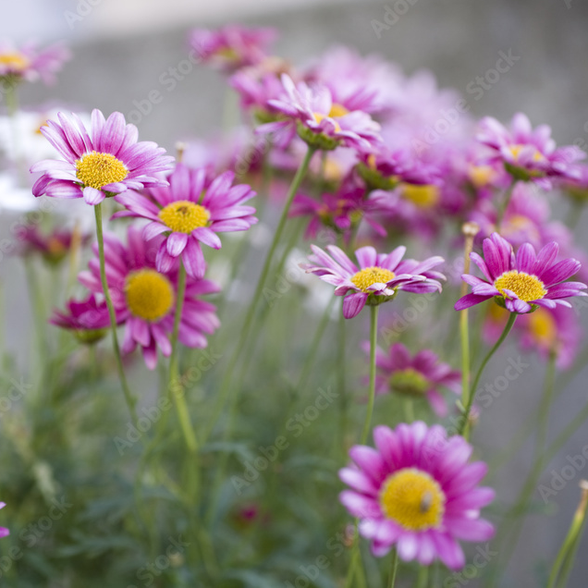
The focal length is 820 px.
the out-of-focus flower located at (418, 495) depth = 0.205 m
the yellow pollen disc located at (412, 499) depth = 0.205 m
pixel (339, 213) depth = 0.292 m
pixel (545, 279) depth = 0.243 m
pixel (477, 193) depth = 0.351 m
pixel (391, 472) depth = 0.213 m
